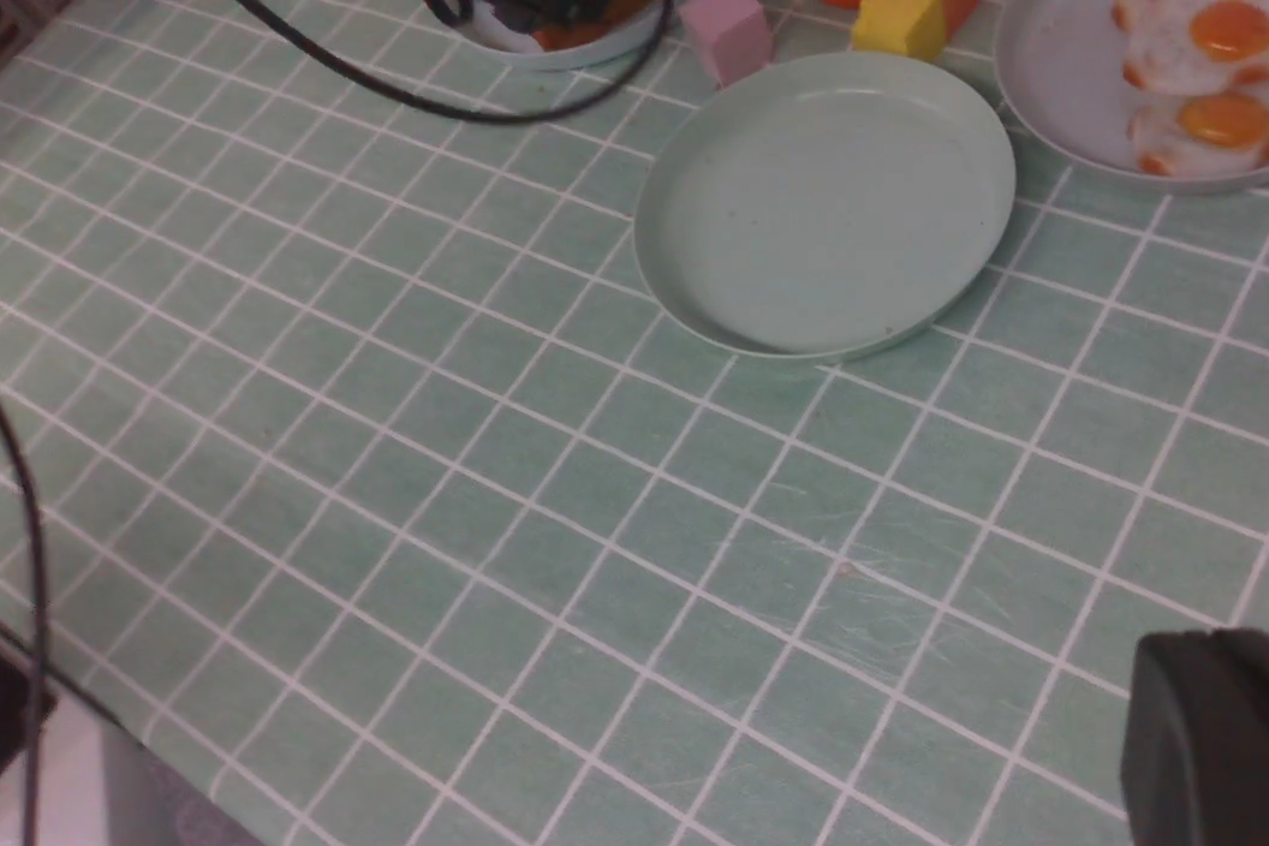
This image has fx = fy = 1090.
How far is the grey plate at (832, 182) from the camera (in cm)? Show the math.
True size ≈ 18.5 cm
Edges: (638, 207), (1011, 207)
Size in pixels = 1011 − 638 = 373 px
Distance from the camera = focal length × true size ÷ size in pixels = 1090 × 18.5 ÷ 373 = 54.1 cm
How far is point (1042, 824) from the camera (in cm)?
38.7
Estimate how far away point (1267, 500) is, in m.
0.42
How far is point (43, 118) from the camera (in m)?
0.76
